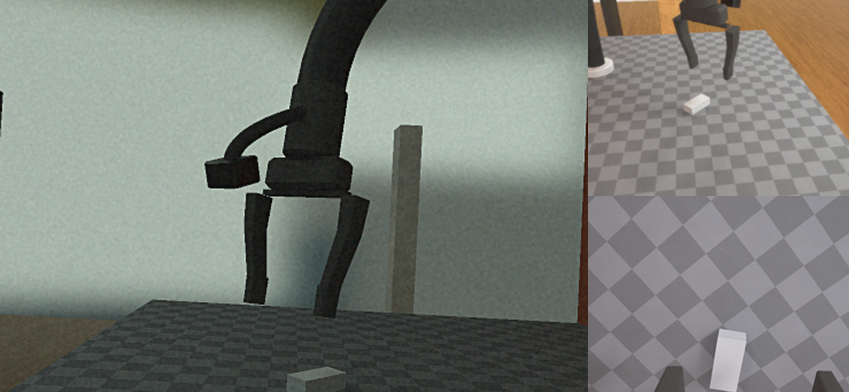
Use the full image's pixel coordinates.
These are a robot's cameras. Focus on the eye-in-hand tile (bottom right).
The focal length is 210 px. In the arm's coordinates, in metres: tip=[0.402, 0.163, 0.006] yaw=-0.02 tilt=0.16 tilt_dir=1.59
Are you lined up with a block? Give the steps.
Block: pixel (728, 360)
Where the gripper would land: (744, 326)
Offset right in the image ≈ -0.014 m
Offset up in the image ≈ -0.027 m
Image right, in the arm's axes = (cos(yaw), sin(yaw)) = (cos(-0.02), sin(-0.02)) = (1.000, -0.020)
Image up, in the arm's axes = (-sin(yaw), cos(yaw)) = (0.020, 1.000)
Move = offset right · image right + offset up · image up = -0.014 · (1.000, -0.020) + (-0.027) · (0.020, 1.000) = (-0.015, -0.027) m
Target = tip + move = (0.402, 0.163) + (-0.015, -0.027) = (0.387, 0.136) m
Length of the move = √((-0.015)² + (-0.027)²) = 0.031 m
Lined up (within 0.02 m)? 0.031 ≥ 0.02, so no
